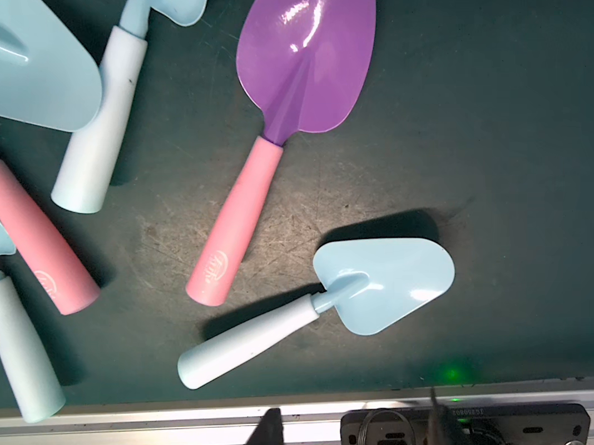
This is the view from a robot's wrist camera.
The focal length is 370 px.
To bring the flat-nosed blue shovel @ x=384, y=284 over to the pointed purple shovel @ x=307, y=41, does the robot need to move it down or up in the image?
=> up
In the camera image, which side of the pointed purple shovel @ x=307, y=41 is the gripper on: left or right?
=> right
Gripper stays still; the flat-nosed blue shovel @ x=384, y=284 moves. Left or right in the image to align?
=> left
